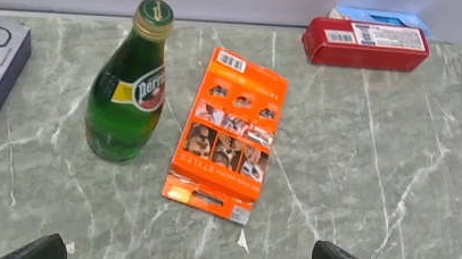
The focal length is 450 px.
Determine whether the gripper fingers lie to the left or right of the bottle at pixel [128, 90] in image coordinates. right
Given the location of the bottle at pixel [128, 90], what camera-frame translation (left/right, up/down, forward/back) would bring the cap at pixel [155, 16] to it? (in meters) 0.027 left; 0.040 down; 0.051 forward
